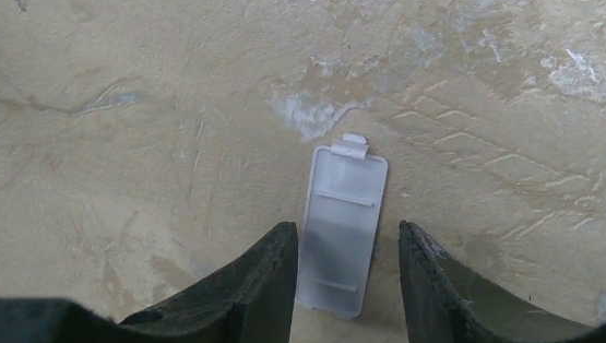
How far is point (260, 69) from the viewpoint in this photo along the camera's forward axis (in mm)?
152

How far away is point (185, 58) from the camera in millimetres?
159

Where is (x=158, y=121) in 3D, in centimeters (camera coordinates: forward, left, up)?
(16.7, 4.9, 1.7)

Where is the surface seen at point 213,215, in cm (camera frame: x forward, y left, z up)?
(16.9, 3.0, -1.5)

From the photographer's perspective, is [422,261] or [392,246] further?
[392,246]

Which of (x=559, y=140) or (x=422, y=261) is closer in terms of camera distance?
(x=422, y=261)

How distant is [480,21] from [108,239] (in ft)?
0.493

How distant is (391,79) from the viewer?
141mm

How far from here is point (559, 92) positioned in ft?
0.418

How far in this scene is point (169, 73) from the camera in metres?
0.162

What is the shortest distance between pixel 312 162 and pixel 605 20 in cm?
9.4

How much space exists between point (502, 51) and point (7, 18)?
0.554 ft

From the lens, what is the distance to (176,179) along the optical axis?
0.559 ft

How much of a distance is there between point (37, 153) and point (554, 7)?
18.2cm

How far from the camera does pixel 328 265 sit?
16.0cm

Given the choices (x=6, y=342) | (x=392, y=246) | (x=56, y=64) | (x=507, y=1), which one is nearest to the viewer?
(x=6, y=342)

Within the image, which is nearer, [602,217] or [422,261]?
[422,261]

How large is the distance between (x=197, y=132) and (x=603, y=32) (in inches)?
5.04

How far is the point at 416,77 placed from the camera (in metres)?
0.139

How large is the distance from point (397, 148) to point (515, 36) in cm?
4.7

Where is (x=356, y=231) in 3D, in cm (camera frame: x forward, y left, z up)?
(15.4, -1.8, -1.9)

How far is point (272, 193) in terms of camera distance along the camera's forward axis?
0.528 feet

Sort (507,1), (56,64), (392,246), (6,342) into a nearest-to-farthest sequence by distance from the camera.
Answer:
(6,342), (507,1), (392,246), (56,64)
